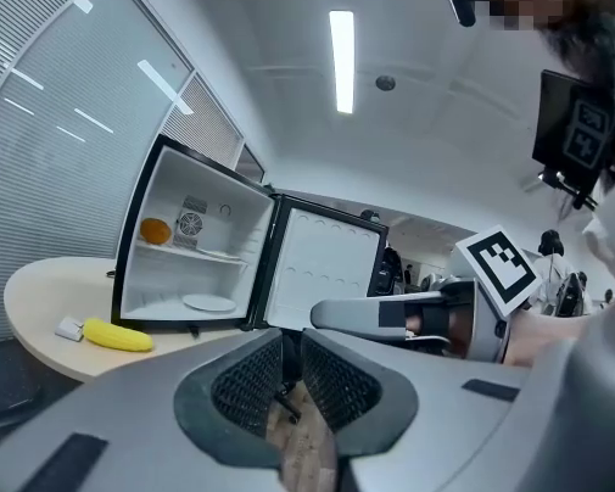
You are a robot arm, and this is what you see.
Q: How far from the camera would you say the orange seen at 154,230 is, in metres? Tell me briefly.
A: The estimated depth of the orange seen at 154,230 from the camera is 0.393 m.
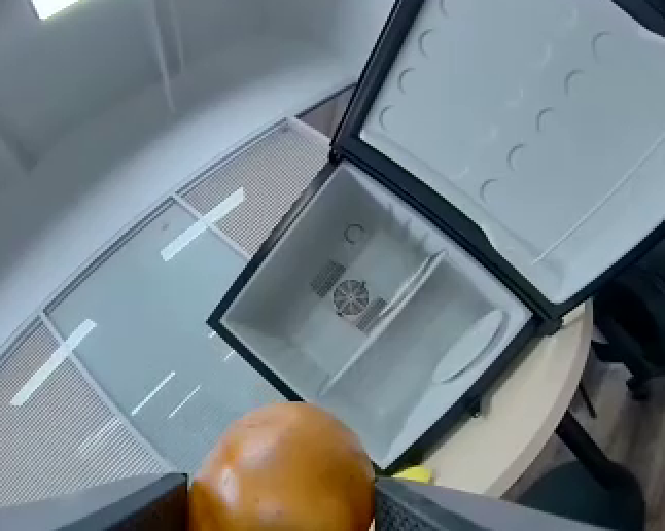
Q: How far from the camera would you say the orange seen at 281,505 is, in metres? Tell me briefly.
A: The estimated depth of the orange seen at 281,505 from the camera is 0.062 m.
